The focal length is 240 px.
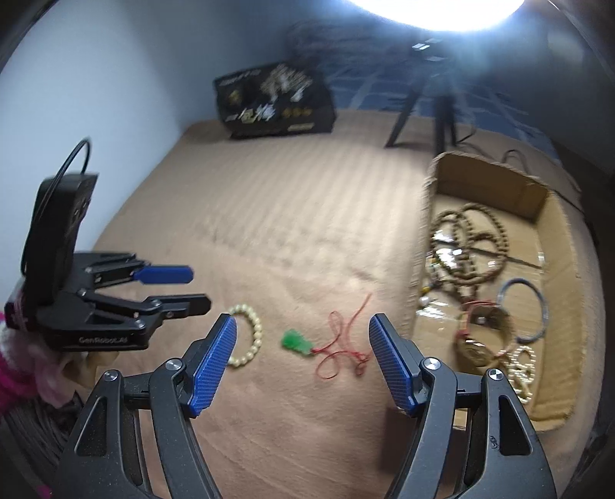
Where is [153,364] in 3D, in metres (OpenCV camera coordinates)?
(-0.181, 0.134, 0.223)

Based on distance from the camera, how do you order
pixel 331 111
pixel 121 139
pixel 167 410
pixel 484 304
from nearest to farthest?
pixel 167 410, pixel 484 304, pixel 331 111, pixel 121 139

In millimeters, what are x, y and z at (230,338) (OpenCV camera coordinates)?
(-35, 40, 105)

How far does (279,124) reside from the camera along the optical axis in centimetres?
40.6

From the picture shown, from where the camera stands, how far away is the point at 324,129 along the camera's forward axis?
1.297ft

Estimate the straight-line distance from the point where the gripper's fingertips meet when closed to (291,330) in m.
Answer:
0.091

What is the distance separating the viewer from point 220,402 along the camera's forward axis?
0.612 feet

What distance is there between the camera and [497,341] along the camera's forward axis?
148mm

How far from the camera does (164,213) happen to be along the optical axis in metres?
0.383

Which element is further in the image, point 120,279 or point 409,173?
point 409,173

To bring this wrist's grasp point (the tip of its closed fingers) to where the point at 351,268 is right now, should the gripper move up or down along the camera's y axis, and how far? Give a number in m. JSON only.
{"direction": "up", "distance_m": 0.023}

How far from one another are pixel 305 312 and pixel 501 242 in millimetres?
230

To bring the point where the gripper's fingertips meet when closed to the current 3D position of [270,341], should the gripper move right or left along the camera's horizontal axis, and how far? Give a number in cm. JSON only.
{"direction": "left", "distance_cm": 3.2}

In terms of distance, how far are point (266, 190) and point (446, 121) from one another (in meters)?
0.272

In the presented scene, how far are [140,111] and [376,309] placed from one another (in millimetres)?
694

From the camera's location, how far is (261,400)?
0.596 ft

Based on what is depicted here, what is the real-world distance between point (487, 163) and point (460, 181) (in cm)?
4.5

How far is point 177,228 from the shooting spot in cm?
34.5

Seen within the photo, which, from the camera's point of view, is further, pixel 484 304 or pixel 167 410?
pixel 484 304

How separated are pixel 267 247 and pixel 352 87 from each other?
0.592m

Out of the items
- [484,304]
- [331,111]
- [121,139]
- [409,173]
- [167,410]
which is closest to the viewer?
[167,410]

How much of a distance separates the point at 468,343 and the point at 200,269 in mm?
301

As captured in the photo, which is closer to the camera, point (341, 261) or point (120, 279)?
point (120, 279)

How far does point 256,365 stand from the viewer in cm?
20.2

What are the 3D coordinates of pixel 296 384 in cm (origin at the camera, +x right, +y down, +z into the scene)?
(-0.5, 11.3, 18.5)

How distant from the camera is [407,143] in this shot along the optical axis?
1.103ft

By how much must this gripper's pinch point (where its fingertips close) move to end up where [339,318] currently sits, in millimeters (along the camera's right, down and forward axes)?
(33, 22, 81)
